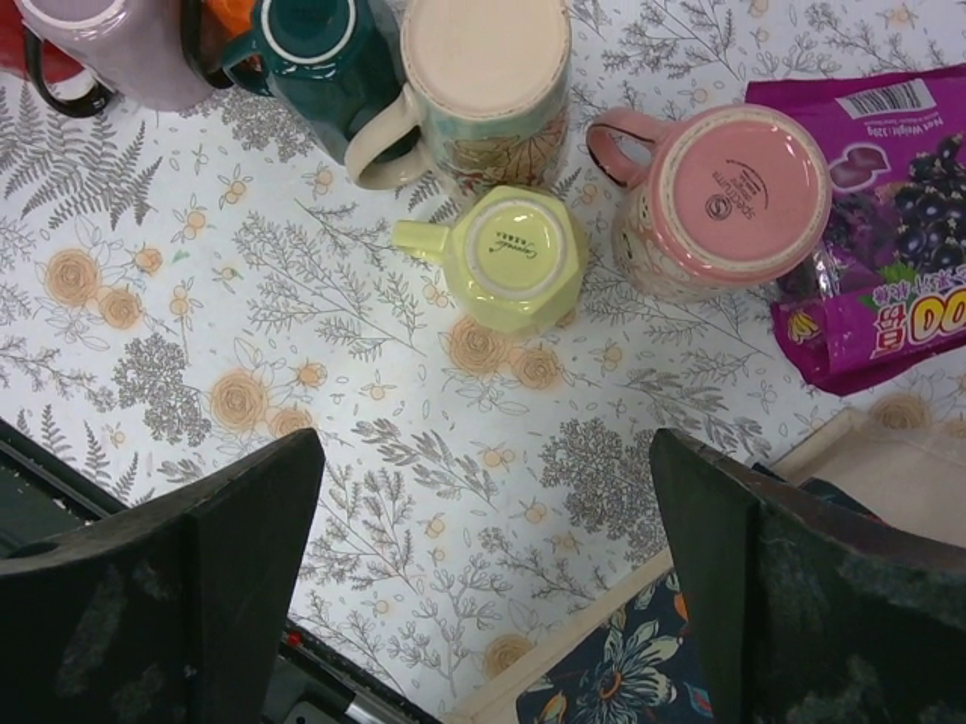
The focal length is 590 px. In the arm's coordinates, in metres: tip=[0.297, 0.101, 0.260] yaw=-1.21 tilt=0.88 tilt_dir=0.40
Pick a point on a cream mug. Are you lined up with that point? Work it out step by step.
Cream mug: pixel (485, 94)
Where the gripper would land, going straight down: (505, 402)
Offset right in the image ≈ -0.004 m
Offset up in the image ≈ 0.139 m
Image right, in the arm's axes = (cos(yaw), sin(yaw)) = (cos(-1.21), sin(-1.21)) = (0.353, -0.936)
Image up, in the arm's axes = (-sin(yaw), cos(yaw)) = (0.936, 0.353)
Move = offset right × image right + offset up × image up = -0.004 × (0.353, -0.936) + 0.139 × (0.936, 0.353) = (0.129, 0.053) m
New position = tip + move = (0.297, 0.101) + (0.129, 0.053) = (0.426, 0.154) m
Length of the move = √(0.129² + 0.053²) = 0.139 m
Lined up (within 0.02 m)? 0.139 ≥ 0.02, so no
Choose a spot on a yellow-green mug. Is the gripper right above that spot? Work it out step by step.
Yellow-green mug: pixel (510, 257)
Where the gripper would land, going straight down: (505, 402)
Offset right in the image ≈ 0.006 m
Offset up in the image ≈ 0.075 m
Image right, in the arm's axes = (cos(yaw), sin(yaw)) = (cos(-1.21), sin(-1.21)) = (0.353, -0.936)
Image up, in the arm's axes = (-sin(yaw), cos(yaw)) = (0.936, 0.353)
Move = offset right × image right + offset up × image up = 0.006 × (0.353, -0.936) + 0.075 × (0.936, 0.353) = (0.072, 0.021) m
New position = tip + move = (0.297, 0.101) + (0.072, 0.021) = (0.369, 0.122) m
Length of the move = √(0.072² + 0.021²) = 0.075 m
Lined up (within 0.02 m)? 0.075 ≥ 0.02, so no
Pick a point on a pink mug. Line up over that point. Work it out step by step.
Pink mug: pixel (726, 210)
Where the gripper would land, going straight down: (505, 402)
Offset right in the image ≈ 0.107 m
Offset up in the image ≈ 0.093 m
Image right, in the arm's axes = (cos(yaw), sin(yaw)) = (cos(-1.21), sin(-1.21)) = (0.353, -0.936)
Image up, in the arm's axes = (-sin(yaw), cos(yaw)) = (0.936, 0.353)
Move = offset right × image right + offset up × image up = 0.107 × (0.353, -0.936) + 0.093 × (0.936, 0.353) = (0.125, -0.067) m
New position = tip + move = (0.297, 0.101) + (0.125, -0.067) = (0.422, 0.034) m
Length of the move = √(0.125² + (-0.067)²) = 0.142 m
Lined up before the move (within 0.02 m)? 0.142 ≥ 0.02, so no
